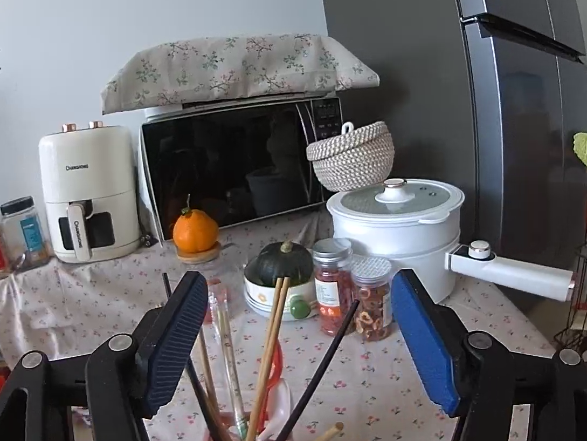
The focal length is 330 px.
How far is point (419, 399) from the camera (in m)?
0.326
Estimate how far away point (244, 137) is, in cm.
67.0
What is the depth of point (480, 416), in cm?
4.7
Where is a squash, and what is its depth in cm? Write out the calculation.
Pixel: (195, 230)
Endpoints: (185, 252), (205, 213)
Size in the image = sqrt((205 - 185)^2 + (252 - 213)^2) = 44 px
Physical size: about 7.4 cm
Distance = focal length * physical size / size in the image = 330 * 7.4 / 44 = 55.5 cm
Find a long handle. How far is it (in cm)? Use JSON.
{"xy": [75, 208], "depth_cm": 53.5}
